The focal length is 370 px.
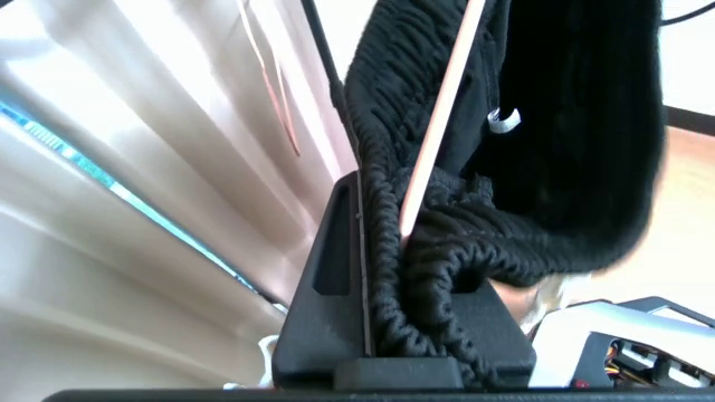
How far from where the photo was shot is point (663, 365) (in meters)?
0.845

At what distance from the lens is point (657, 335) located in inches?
32.96

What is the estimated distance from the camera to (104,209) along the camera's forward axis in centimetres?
62.3

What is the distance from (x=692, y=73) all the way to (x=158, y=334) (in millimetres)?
1805

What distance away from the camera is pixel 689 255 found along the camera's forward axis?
113.1 cm

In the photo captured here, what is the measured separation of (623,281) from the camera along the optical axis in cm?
113.3

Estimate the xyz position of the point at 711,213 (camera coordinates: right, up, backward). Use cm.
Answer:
(116.9, -3.9, -118.2)

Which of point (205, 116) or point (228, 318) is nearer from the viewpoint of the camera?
point (205, 116)

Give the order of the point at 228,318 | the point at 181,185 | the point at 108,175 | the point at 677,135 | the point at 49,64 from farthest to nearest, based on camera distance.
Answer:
the point at 677,135
the point at 228,318
the point at 181,185
the point at 108,175
the point at 49,64

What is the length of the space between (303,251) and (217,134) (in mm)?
582

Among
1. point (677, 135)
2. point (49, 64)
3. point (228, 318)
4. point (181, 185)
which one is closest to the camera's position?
point (49, 64)

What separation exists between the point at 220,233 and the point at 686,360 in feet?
3.577

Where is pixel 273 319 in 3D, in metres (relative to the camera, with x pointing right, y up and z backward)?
(-0.265, -0.389, -1.200)

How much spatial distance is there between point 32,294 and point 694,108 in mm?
1943

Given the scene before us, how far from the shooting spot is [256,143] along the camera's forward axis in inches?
36.35

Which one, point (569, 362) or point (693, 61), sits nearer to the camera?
point (569, 362)

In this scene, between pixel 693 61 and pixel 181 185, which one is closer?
pixel 181 185

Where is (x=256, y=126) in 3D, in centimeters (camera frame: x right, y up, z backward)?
(-23.8, 18.4, -89.4)

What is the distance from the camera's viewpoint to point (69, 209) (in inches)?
22.89

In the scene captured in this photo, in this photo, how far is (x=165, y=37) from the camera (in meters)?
0.589

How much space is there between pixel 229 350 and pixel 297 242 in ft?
1.258

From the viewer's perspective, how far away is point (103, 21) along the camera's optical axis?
0.508 meters

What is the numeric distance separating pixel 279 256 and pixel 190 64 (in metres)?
0.688
